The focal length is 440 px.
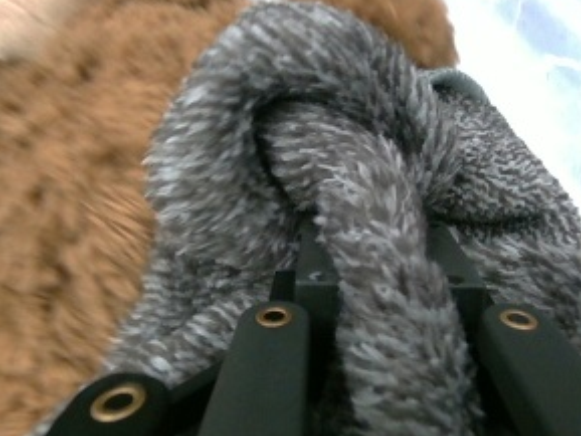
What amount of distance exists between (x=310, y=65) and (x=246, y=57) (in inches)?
0.51

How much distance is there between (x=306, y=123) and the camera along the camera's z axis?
89 millimetres

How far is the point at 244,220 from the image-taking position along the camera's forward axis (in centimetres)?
9.4

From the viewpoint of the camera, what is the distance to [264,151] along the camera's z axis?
0.093 meters

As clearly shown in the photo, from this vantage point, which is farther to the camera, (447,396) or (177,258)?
(177,258)

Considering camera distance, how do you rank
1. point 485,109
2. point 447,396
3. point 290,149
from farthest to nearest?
1. point 485,109
2. point 290,149
3. point 447,396

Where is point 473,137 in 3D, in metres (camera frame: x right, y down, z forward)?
(0.048, -0.021, 0.110)

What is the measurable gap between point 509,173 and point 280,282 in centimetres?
6.5

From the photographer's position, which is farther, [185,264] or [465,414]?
[185,264]

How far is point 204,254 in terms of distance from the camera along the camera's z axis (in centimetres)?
9.6

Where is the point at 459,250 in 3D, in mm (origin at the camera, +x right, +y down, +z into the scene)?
(35, 7, 88)

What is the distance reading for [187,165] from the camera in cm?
9.2

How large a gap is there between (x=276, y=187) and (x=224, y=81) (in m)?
0.024

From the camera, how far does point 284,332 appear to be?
2.67 inches

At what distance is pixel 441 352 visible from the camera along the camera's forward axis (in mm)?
66

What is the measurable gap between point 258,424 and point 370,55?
71mm

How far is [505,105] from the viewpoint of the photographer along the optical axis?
0.221 metres

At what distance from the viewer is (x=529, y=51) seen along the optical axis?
23.5cm

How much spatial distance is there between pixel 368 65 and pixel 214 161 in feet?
0.121

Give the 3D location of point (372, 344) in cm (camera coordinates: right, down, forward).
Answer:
(1.3, 2.0, 6.9)

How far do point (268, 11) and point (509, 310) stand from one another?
74mm

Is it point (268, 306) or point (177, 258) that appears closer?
point (268, 306)

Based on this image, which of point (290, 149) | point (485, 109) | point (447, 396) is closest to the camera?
point (447, 396)
